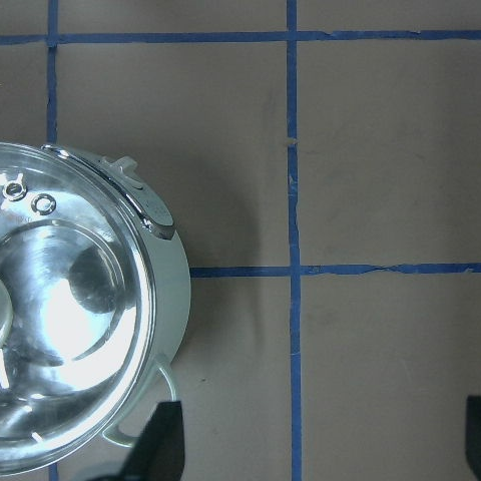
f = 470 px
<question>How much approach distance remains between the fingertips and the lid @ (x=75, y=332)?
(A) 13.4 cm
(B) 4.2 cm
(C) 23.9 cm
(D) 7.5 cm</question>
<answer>C</answer>
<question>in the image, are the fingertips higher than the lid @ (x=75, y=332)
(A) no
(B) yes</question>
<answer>A</answer>
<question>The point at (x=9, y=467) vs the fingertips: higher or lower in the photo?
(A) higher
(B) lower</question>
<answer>B</answer>
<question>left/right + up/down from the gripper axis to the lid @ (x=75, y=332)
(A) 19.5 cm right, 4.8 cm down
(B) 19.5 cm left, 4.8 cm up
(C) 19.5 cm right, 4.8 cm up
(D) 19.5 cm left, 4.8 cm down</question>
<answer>D</answer>
